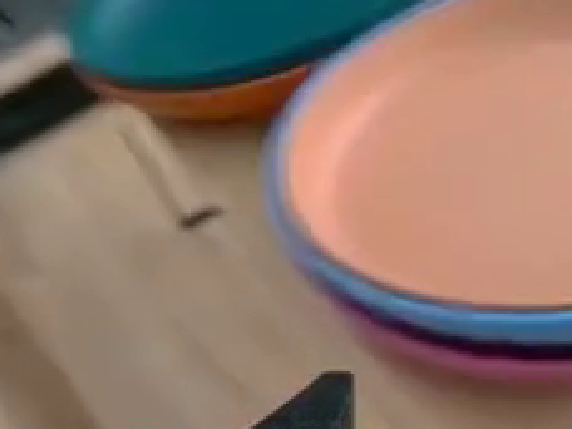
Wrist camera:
Q: Less than 40 cm from the camera: is that where the spot at pixel column 287, row 186 is?
A) No B) Yes
A: B
Q: camera to the spot at pixel column 405, row 151 distance pls
A) 29.0 cm B) 14.5 cm C) 115.8 cm D) 58.0 cm
A: A
Q: Distance from the spot at pixel column 63, row 199 to the spot at pixel column 405, row 151?
A) 24.6 cm B) 41.2 cm
A: B
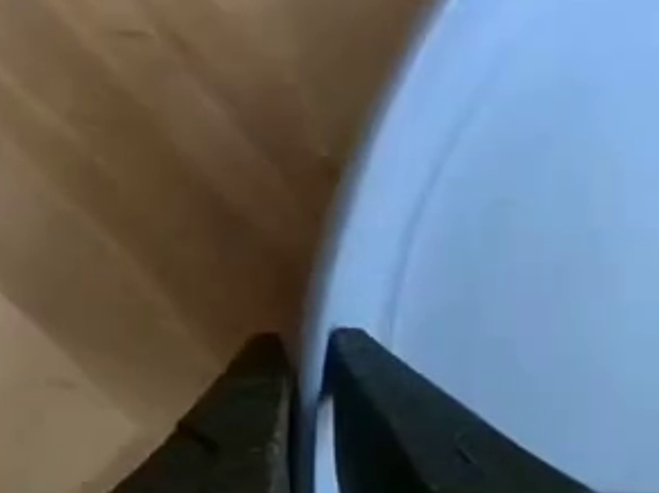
Q: Less than 20 cm from the camera: is that where the spot at pixel column 512, row 304 is?
A) No B) Yes
A: B
Q: camera to the spot at pixel column 474, row 424 distance pls
A) 7.9 cm B) 3.2 cm C) 5.0 cm
A: A
Q: Distance from the spot at pixel column 166, row 75 to the spot at pixel column 646, row 64?
A) 53.7 cm B) 16.0 cm C) 8.7 cm D) 29.3 cm
A: C
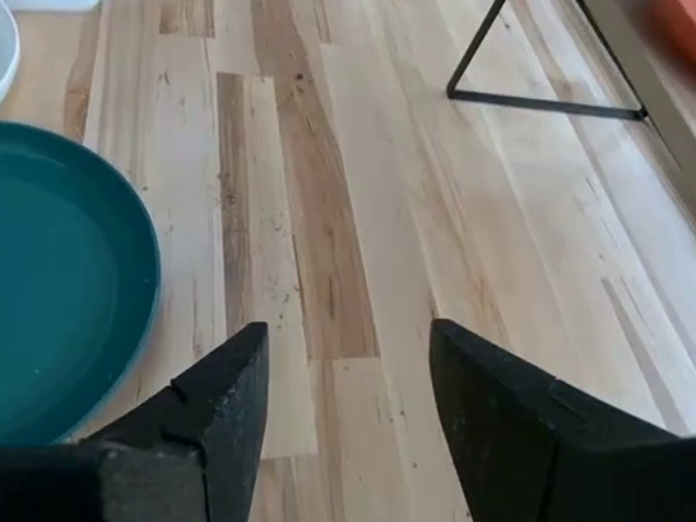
Q: Less than 50 cm from the camera: is that where the spot at pixel column 23, row 436 is?
A) No B) Yes
A: B
Q: camera to the spot at pixel column 407, row 355 distance pls
A) 29.7 cm B) 17.8 cm C) 49.6 cm D) 82.7 cm
A: A
Q: Distance from the spot at pixel column 64, row 128 to the spot at pixel column 44, row 261?
A) 4.4 cm B) 10.5 cm C) 6.8 cm D) 16.4 cm
A: B
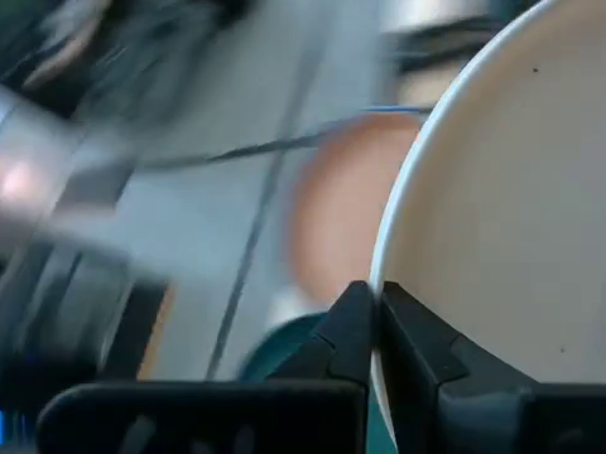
Q: Less than 20 cm from the camera: is that where the spot at pixel column 577, row 124 is?
A) Yes B) No
A: A
Q: camera to the spot at pixel column 535, row 208 distance pls
A) 7.7 cm B) 11.6 cm
A: B
Q: Distance from the spot at pixel column 599, row 128 to the spot at pixel column 341, row 220?
A) 9.2 cm B) 25.5 cm C) 15.3 cm D) 42.4 cm
A: B
